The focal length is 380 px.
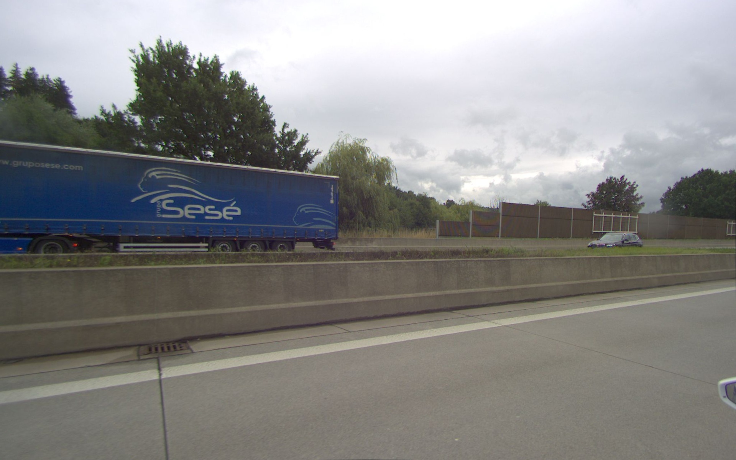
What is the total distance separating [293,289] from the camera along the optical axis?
6061 millimetres

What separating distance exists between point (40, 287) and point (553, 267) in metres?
10.0

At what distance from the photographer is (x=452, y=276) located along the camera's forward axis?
7795mm

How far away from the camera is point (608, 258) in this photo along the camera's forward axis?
1101 centimetres

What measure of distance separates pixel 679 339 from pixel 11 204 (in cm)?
1868

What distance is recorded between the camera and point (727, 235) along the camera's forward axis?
6950cm

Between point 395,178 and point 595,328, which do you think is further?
point 395,178

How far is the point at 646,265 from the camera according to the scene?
478 inches

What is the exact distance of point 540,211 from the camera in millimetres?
40721

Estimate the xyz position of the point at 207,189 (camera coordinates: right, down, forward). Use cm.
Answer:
(-701, -177, 1624)

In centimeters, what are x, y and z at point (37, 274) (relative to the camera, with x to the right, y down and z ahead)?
(-397, 48, 449)

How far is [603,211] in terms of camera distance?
155 feet

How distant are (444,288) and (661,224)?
6316cm

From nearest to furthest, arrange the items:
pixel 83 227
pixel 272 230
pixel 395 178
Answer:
1. pixel 83 227
2. pixel 272 230
3. pixel 395 178

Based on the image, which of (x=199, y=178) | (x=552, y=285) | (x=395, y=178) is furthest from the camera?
(x=395, y=178)

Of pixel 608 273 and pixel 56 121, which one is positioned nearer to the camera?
pixel 608 273

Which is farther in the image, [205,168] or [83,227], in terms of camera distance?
[205,168]

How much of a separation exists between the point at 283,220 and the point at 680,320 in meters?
15.0

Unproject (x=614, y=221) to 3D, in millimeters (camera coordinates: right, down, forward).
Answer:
(31323, -1401, 48497)

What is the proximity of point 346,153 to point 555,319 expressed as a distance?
3320 centimetres

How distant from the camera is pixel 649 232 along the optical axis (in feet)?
177

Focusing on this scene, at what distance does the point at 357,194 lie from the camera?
2001cm

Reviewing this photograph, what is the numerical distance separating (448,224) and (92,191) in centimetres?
2649
